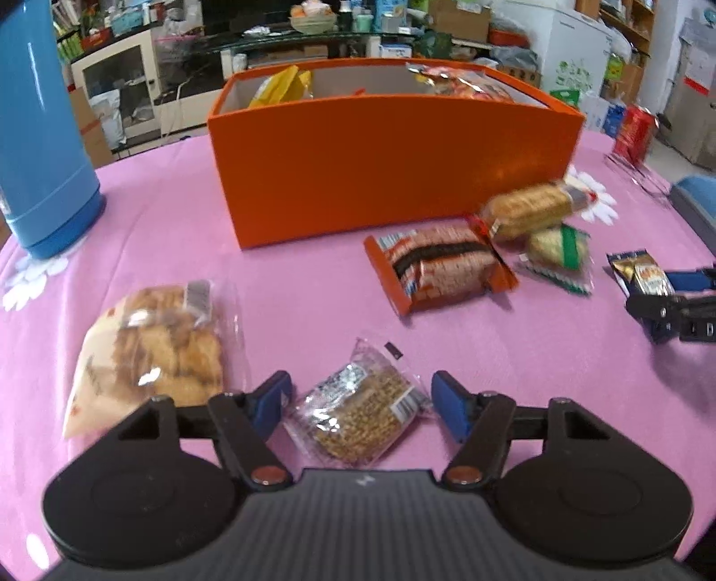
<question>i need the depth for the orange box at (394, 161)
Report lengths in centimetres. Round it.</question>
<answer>Its depth is about 20 cm.</answer>
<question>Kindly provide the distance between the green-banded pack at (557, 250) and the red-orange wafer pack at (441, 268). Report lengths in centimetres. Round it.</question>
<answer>Roughly 10 cm in a straight line.</answer>
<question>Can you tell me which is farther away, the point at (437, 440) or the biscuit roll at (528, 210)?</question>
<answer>My answer is the biscuit roll at (528, 210).</answer>
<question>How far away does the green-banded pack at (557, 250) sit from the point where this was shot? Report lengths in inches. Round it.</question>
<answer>8 in from the camera.</answer>
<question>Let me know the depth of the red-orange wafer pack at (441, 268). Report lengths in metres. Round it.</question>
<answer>About 0.19 m from the camera.</answer>
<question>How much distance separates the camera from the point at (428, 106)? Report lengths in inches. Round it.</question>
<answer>I'd estimate 7 in.</answer>
